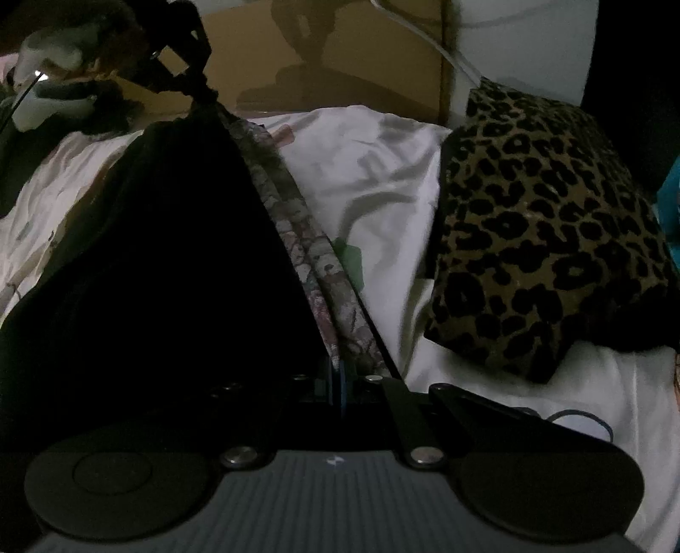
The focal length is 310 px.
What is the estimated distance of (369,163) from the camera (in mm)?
305

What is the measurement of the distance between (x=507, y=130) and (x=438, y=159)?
10.3 centimetres

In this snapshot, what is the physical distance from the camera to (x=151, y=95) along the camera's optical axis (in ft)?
1.916

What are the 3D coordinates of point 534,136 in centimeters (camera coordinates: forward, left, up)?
(19.0, -15.4, 11.9)

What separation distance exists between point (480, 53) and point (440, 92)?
85 millimetres

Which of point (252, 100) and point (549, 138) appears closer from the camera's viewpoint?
point (549, 138)

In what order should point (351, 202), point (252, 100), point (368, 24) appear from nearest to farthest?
point (351, 202)
point (368, 24)
point (252, 100)

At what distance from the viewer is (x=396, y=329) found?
0.610ft

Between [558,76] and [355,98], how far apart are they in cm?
30.4

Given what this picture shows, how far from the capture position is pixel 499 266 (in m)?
0.179

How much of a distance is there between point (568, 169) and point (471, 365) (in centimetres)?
16.3

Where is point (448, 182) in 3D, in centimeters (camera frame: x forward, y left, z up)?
(22.9, -8.8, 8.4)

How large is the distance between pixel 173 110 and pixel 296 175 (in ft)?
1.789

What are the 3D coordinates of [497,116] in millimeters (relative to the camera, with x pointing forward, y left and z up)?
(216, -137, 148)

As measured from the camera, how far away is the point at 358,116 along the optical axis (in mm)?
359

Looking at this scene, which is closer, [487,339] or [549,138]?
[487,339]

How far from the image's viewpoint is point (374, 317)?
0.195 meters

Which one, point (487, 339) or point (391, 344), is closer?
point (487, 339)

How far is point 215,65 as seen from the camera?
463 millimetres

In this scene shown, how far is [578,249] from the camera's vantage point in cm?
15.5

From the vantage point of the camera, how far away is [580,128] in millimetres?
216

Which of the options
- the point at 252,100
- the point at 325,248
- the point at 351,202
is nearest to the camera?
the point at 325,248

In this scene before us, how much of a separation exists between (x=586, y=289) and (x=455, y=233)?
0.095m
